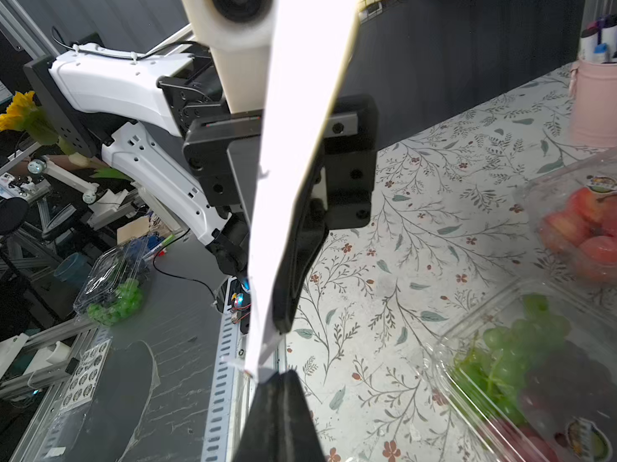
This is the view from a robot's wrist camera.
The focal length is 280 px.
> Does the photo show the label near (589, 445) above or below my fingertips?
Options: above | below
below
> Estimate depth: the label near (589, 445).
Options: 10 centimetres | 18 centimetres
18 centimetres
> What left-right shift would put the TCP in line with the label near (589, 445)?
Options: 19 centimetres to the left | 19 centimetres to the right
19 centimetres to the right
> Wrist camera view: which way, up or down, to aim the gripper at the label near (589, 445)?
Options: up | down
down
